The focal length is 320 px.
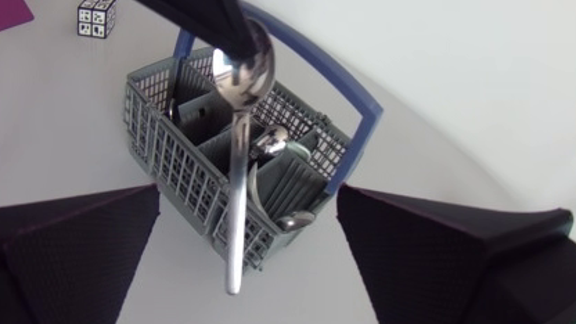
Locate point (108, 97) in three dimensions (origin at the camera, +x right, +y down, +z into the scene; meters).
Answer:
(-0.260, -0.088, 0.399)

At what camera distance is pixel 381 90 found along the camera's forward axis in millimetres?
709

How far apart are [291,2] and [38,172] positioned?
0.70m

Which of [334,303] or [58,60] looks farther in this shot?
[58,60]

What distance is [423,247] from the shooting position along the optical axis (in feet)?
0.24

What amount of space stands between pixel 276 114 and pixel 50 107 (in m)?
0.32

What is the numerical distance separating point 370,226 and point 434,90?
66.3cm

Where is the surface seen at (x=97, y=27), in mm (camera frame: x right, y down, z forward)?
(-340, -234, 451)

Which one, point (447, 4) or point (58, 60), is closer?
point (58, 60)

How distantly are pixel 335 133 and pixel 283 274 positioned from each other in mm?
168

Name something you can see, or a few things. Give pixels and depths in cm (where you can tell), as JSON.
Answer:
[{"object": "basket", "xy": [195, 148], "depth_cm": 25.5}, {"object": "silver spoon", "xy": [236, 197]}]

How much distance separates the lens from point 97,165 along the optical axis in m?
0.33

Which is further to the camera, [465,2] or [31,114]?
[465,2]

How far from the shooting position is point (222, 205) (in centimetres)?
26.3

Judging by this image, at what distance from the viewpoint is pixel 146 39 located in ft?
1.69

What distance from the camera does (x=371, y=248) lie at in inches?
3.84

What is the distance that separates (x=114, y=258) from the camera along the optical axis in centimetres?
7.8

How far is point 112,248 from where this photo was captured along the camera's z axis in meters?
0.08
